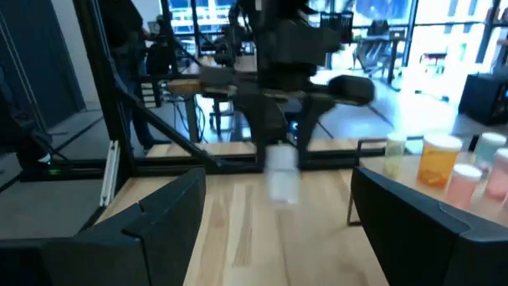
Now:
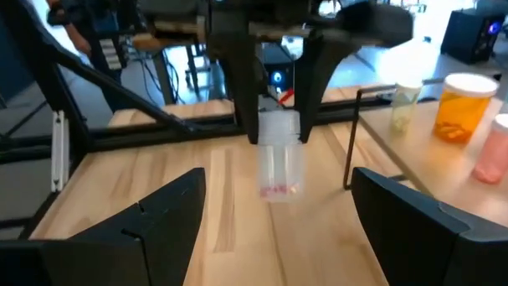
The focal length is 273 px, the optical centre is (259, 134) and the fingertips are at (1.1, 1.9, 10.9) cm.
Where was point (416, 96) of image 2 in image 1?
[401, 148]
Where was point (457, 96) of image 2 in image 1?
[433, 150]
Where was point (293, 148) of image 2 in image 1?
[292, 173]
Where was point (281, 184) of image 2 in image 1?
[282, 200]
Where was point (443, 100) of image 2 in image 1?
[423, 152]
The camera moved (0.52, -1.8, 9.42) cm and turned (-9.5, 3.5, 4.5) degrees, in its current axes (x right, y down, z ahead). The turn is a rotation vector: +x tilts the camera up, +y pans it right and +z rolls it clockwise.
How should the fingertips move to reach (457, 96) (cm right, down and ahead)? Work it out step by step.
Same point in image 1: (433, 150)
Lens distortion: small
With the camera's turn undone = (433, 150) rotated by (9.5, -3.5, -4.5) degrees = (411, 92)
Parallax in x = 411 - 457 = -46 px
Pixels from centre = 411 - 259 = 152 px
Depth = (focal length * move right - pixels from centre * move ahead) / parallax = (273 * 0.52 - 152 * 9.42) / (-46) = (141.96 - 1431.84) / (-46) = -1289.88 / (-46) = 28.0 cm
Right of the camera ≈ 20.6 cm
Down from the camera ≈ -3.9 cm
From the fingertips = (right, down, depth) - fingertips = (20.6, -3.9, 28.0) - (1.1, 1.9, 10.9) = (19.5, -5.8, 17.1) cm
Between the fingers? no
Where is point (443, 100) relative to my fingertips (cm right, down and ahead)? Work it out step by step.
Same point in image 1: (423, 152)
Lens distortion: small
With the camera's turn undone = (423, 152) rotated by (9.5, -3.5, -4.5) degrees = (401, 95)
Parallax in x = 401 - 443 = -42 px
Pixels from centre = 401 - 259 = 142 px
Depth = (focal length * move right - pixels from centre * move ahead) / parallax = (273 * 0.52 - 142 * 9.42) / (-42) = (141.96 - 1337.64) / (-42) = -1195.68 / (-42) = 28.5 cm
Right of the camera ≈ 19.4 cm
Down from the camera ≈ -3.7 cm
From the fingertips = (right, down, depth) - fingertips = (19.4, -3.7, 28.5) - (1.1, 1.9, 10.9) = (18.3, -5.6, 17.6) cm
Between the fingers? no
